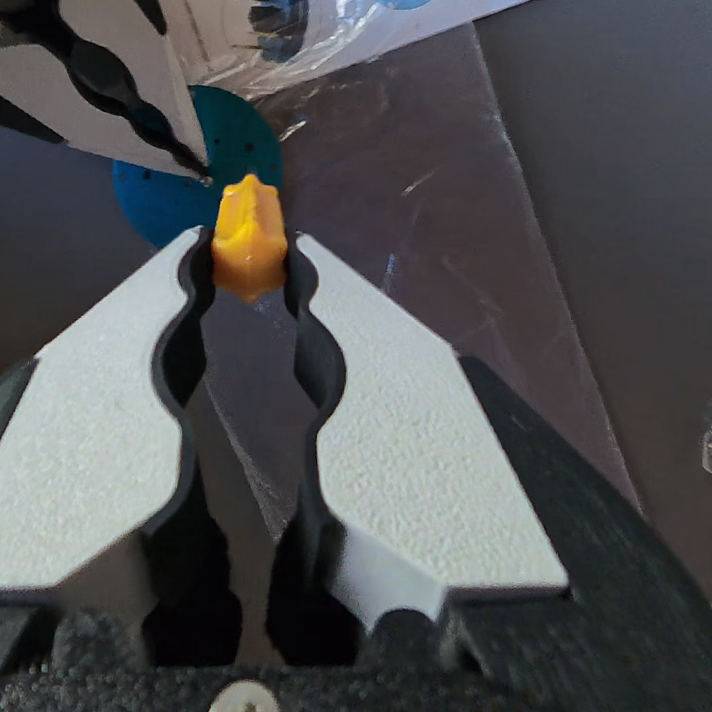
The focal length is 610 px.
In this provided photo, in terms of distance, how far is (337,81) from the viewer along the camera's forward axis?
0.903 feet

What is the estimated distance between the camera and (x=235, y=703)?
54mm

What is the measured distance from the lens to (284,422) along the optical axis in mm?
305

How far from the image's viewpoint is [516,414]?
0.297ft

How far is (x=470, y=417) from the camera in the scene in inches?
3.50

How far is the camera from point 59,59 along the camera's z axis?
200mm

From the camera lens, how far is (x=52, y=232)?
27.5cm

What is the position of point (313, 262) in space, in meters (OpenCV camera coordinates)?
(-0.010, -0.019, 0.118)

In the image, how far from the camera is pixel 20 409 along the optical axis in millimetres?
79

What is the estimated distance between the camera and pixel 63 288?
281 mm
